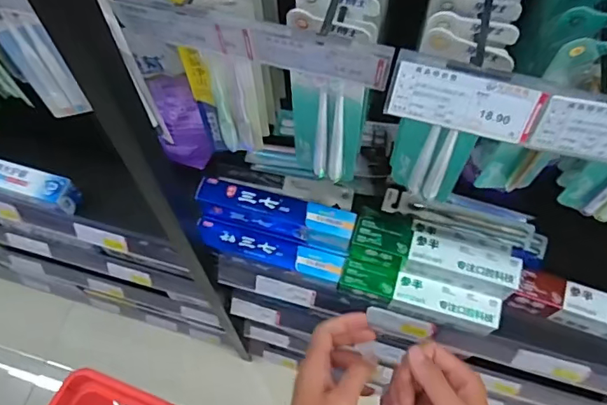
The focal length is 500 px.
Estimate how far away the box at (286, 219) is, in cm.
73.6
